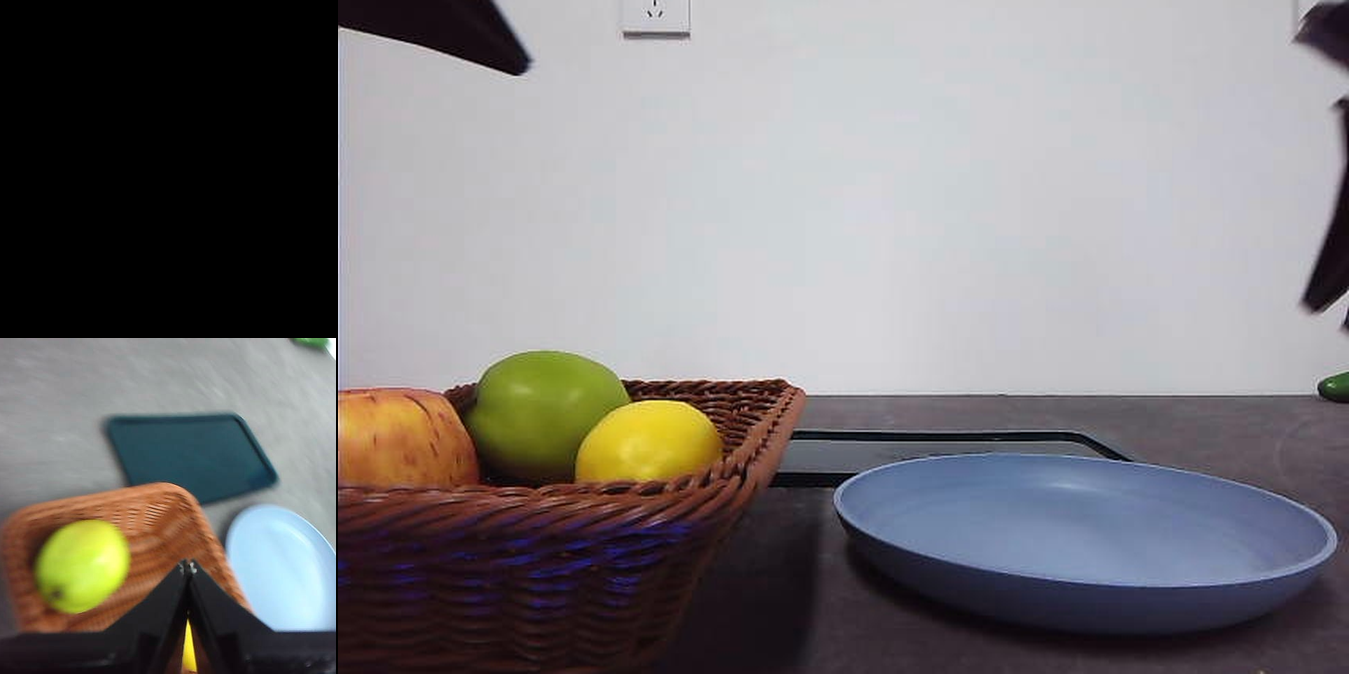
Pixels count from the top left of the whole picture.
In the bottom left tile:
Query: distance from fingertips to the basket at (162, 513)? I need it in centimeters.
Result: 24.7 cm
